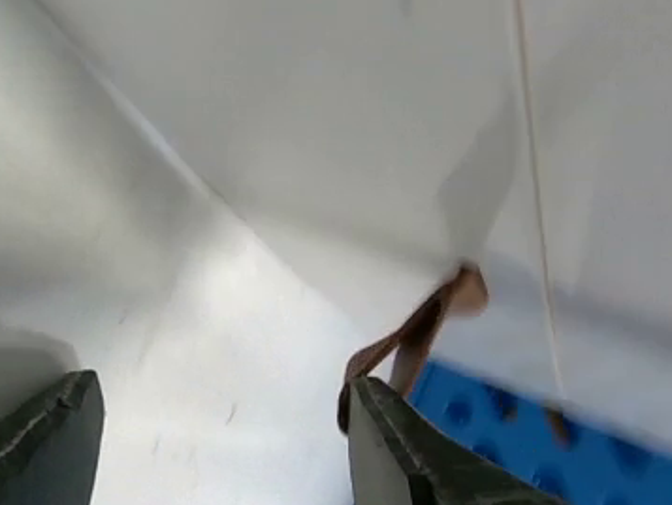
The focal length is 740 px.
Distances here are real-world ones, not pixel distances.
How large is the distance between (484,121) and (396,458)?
0.045 m

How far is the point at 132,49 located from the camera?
4.51 inches

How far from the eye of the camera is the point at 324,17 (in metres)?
0.087

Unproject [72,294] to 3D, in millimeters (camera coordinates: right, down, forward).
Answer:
(-50, 8, 136)

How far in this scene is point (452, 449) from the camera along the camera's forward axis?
103 mm

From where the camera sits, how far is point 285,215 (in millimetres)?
163

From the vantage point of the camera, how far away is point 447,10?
78mm

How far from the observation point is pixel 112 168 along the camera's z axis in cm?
13.7

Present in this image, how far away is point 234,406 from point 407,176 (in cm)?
11.2

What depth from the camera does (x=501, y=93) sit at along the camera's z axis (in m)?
0.087

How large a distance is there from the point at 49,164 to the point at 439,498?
3.32 inches

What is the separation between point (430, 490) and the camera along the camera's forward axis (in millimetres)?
87

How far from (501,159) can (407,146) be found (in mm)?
14

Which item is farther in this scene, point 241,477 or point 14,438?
point 241,477

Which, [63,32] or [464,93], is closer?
[464,93]

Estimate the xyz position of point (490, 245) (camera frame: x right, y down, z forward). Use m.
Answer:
(0.026, -0.001, 0.129)

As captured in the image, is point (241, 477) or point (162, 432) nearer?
point (162, 432)

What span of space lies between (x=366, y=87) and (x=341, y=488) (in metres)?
0.249

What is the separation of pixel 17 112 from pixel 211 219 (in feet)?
0.205

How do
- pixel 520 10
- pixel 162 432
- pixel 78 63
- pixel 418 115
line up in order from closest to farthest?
pixel 520 10, pixel 418 115, pixel 78 63, pixel 162 432

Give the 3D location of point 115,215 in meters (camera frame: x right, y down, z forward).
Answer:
(-0.043, -0.007, 0.141)

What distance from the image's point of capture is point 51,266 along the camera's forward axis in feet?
0.426

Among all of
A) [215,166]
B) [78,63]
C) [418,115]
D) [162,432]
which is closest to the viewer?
[418,115]
